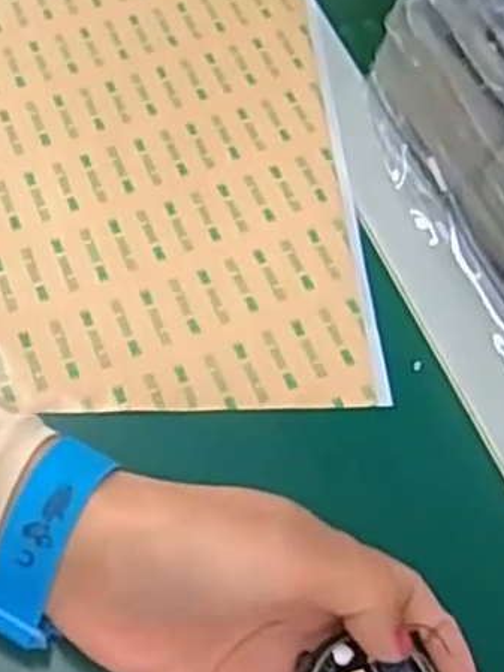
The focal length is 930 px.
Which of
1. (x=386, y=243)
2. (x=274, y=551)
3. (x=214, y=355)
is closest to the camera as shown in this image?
(x=274, y=551)

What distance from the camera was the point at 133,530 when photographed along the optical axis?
0.901ft

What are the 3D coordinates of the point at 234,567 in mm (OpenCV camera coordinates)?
(-6, 63, 270)

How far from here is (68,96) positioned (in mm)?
418

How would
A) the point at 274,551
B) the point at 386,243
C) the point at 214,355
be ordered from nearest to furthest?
1. the point at 274,551
2. the point at 214,355
3. the point at 386,243

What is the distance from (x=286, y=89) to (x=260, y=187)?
0.060 m

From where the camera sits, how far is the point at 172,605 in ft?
0.914

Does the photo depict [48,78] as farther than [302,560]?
Yes

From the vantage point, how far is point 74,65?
16.82 inches

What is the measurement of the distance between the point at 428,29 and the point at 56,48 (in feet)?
0.570

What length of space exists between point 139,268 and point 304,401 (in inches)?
3.37

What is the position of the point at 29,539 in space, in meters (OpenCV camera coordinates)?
(-0.065, 0.058, 0.278)

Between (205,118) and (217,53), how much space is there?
0.041 m

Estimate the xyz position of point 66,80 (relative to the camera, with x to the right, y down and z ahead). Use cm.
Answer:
(-8.7, -12.0, 42.3)

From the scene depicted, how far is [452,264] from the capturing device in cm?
41.3

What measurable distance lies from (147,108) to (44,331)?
0.121 m

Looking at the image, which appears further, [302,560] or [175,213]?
[175,213]

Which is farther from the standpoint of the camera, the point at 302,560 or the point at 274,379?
the point at 274,379

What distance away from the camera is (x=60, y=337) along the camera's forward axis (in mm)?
370

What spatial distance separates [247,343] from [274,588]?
12.9 centimetres

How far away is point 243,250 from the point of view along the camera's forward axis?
399 millimetres

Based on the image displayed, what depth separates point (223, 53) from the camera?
0.443 meters

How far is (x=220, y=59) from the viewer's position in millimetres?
441
